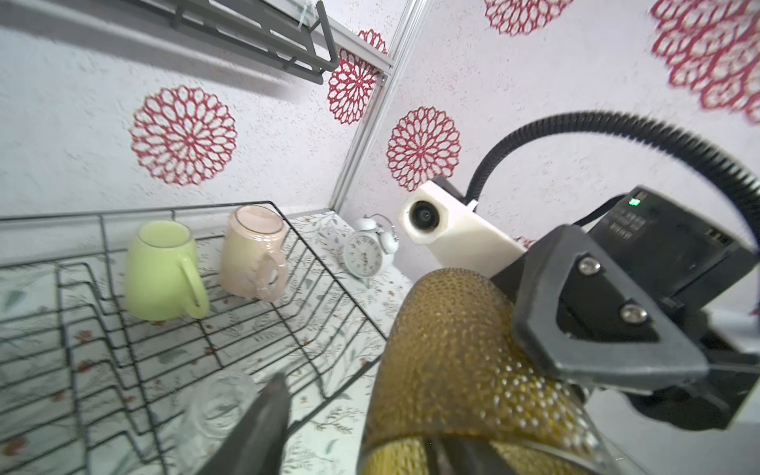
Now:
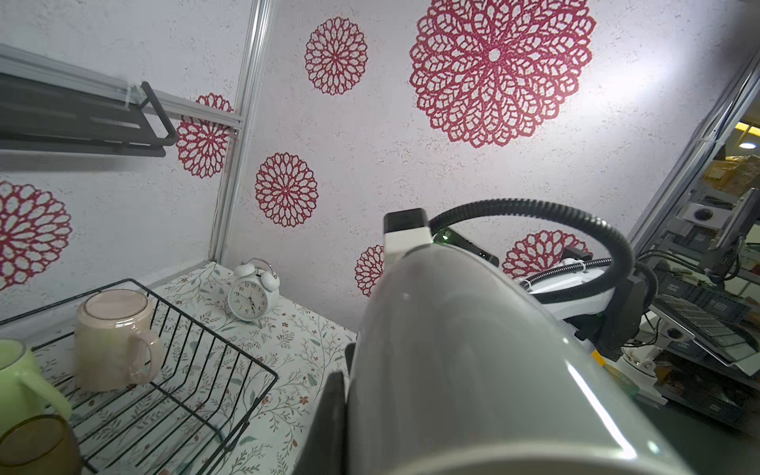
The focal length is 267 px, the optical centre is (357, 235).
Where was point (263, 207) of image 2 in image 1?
[391, 166]
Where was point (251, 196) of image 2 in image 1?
[382, 152]
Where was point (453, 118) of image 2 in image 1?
[720, 71]
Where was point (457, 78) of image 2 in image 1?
out of view
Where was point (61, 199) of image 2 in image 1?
[233, 115]
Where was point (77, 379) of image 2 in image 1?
[219, 276]
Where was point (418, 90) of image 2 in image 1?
[663, 26]
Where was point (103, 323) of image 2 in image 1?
[247, 232]
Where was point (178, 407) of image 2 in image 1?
[289, 335]
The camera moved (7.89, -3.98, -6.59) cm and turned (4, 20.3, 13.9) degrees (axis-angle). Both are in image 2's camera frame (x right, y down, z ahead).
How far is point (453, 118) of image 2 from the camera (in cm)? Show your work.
Same point in image 1: (720, 71)
Lens distortion: small, but non-square pixels can throw off triangulation
Estimated depth ≈ 65.7 cm
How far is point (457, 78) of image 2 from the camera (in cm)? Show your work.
Same point in image 1: out of view, so can't triangulate
Estimated depth ≈ 63.6 cm
